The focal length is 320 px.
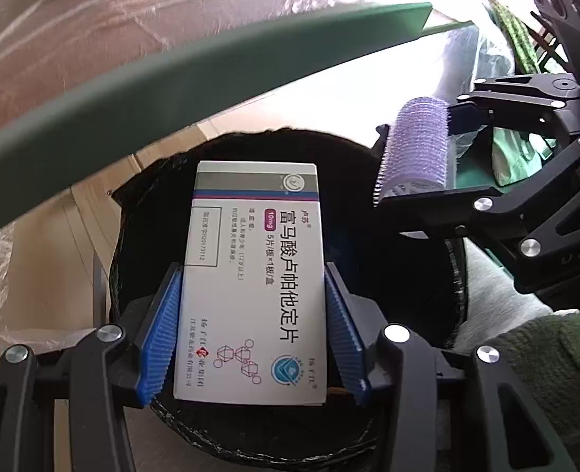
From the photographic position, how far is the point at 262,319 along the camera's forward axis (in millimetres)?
106

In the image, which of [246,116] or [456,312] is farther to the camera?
[246,116]

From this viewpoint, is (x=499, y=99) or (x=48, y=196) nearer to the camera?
(x=48, y=196)

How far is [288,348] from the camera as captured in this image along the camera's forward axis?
103mm

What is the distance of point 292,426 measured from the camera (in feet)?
0.669

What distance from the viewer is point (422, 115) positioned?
147 mm

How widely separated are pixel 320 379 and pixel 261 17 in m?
0.177

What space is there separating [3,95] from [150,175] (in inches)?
4.49

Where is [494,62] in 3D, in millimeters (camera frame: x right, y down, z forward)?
(275, -208, 313)

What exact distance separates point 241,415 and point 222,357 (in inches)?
5.58

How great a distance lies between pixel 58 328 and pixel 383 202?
923mm

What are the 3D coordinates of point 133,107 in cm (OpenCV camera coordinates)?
(-5.6, -4.6, 10.0)

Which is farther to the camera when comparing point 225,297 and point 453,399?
point 225,297

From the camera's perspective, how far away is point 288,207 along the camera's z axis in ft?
0.403

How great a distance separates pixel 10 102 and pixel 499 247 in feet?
0.709

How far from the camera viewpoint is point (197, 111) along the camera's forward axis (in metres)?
0.125

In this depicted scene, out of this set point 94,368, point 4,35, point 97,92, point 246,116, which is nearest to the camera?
point 94,368

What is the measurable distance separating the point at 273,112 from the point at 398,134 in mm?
1077

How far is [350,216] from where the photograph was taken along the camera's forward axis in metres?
0.293

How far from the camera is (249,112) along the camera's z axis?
1.122 metres

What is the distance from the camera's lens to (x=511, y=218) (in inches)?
3.89

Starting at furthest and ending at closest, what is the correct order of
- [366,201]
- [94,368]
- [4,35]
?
1. [366,201]
2. [4,35]
3. [94,368]

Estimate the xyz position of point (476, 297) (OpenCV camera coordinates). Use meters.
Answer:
(0.166, 0.058, 0.250)
